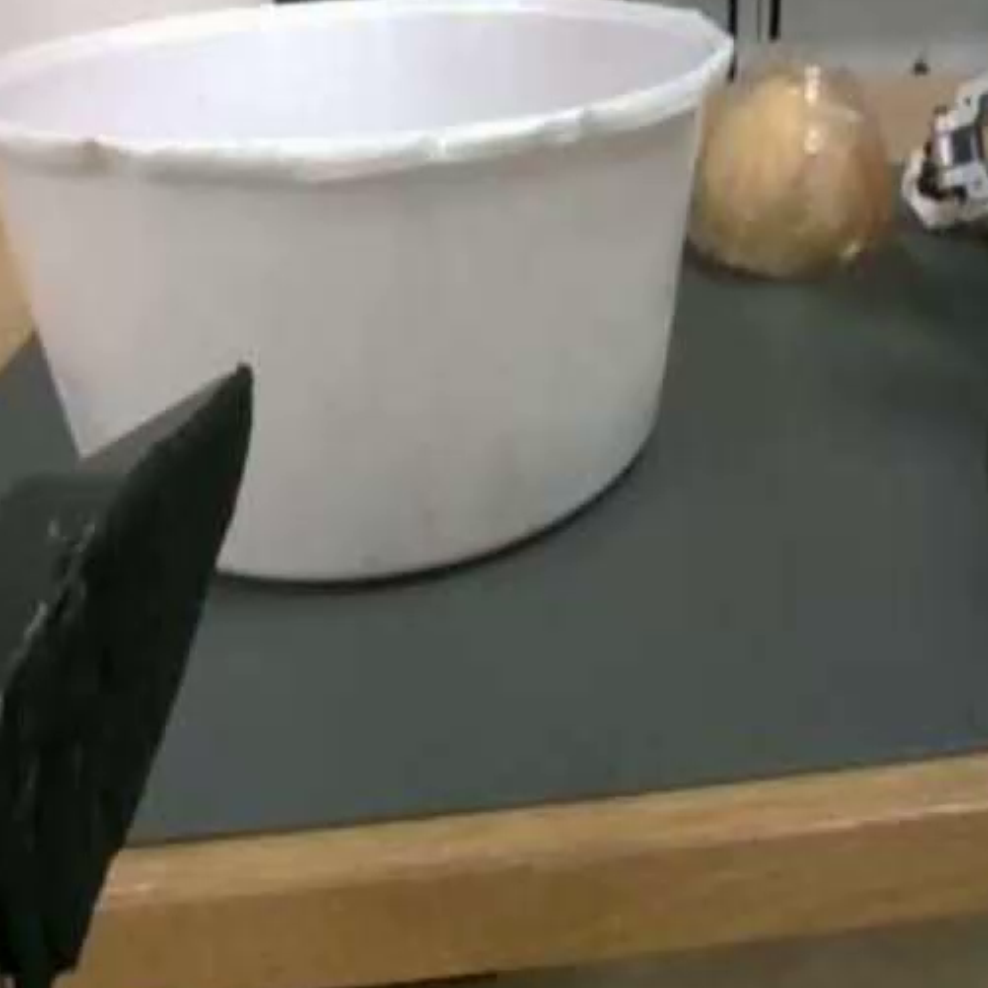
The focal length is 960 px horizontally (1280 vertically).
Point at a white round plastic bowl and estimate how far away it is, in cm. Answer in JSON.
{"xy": [409, 206], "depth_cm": 19.9}
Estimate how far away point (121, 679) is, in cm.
9.6
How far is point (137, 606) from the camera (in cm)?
9.9
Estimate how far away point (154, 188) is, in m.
0.20
